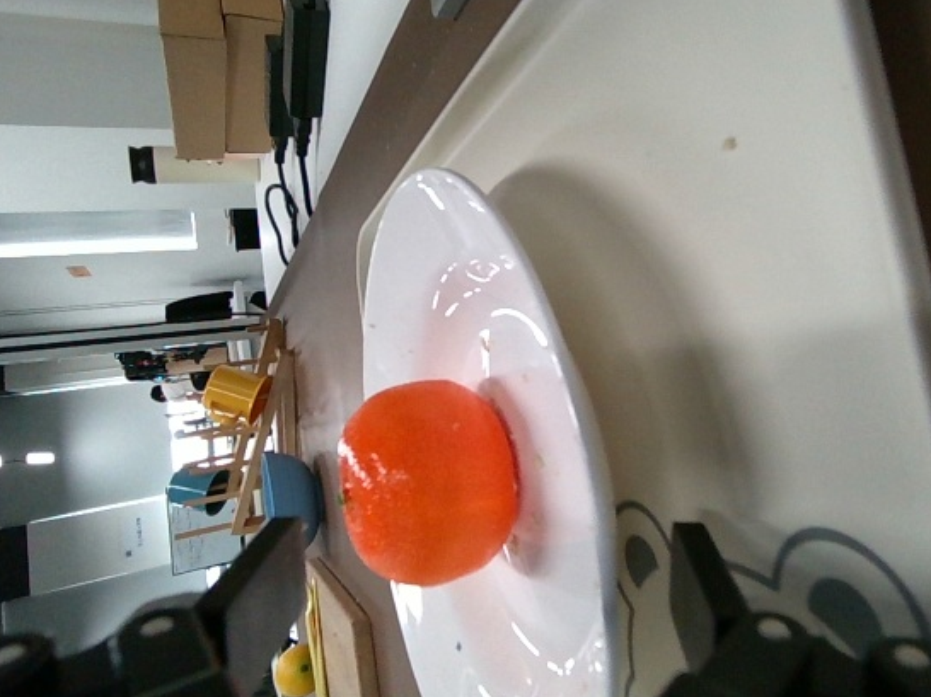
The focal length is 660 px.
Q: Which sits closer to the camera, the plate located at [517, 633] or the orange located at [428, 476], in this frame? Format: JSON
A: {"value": "orange"}
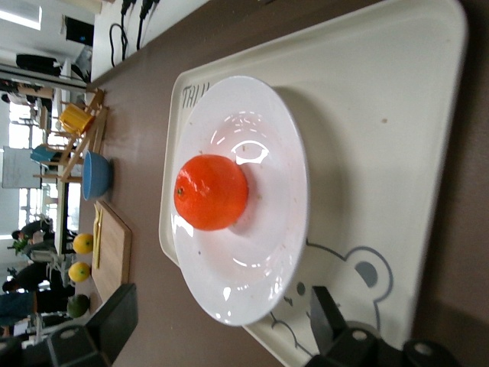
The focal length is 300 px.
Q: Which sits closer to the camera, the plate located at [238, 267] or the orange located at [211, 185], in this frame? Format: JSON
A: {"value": "orange"}
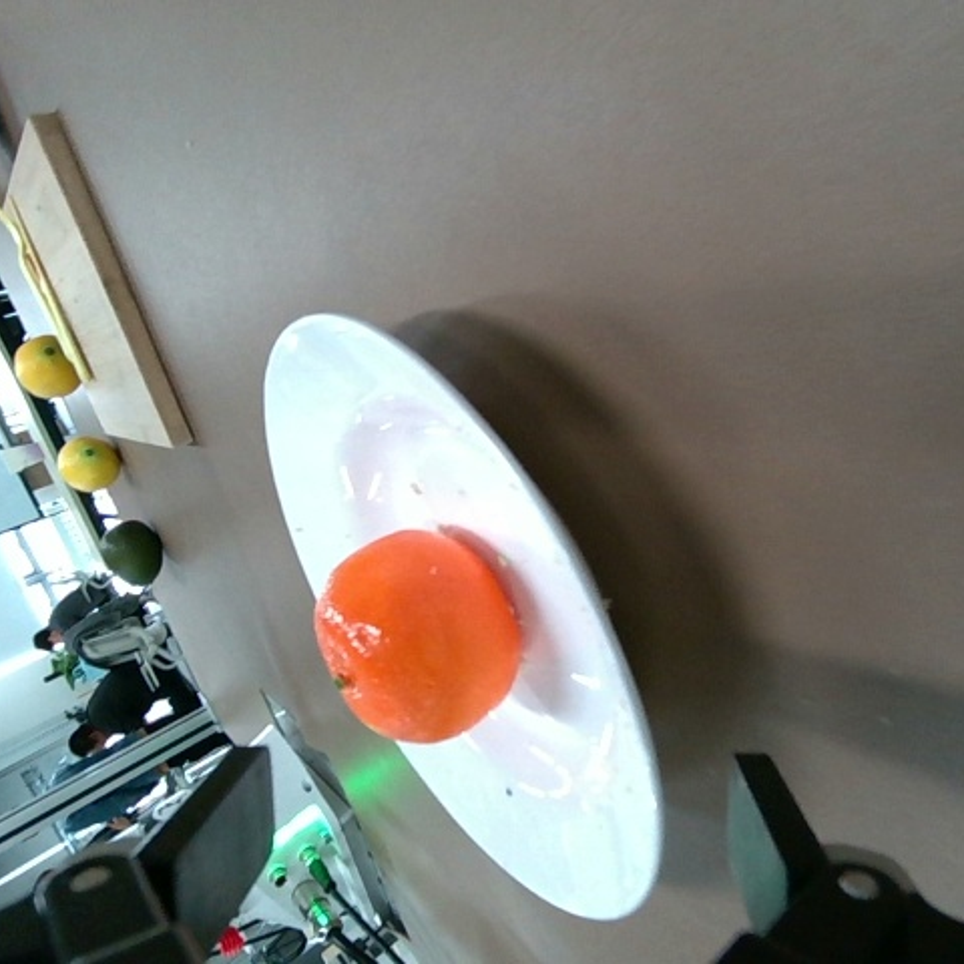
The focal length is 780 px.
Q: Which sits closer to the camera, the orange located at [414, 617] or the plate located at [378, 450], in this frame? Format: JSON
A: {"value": "orange"}
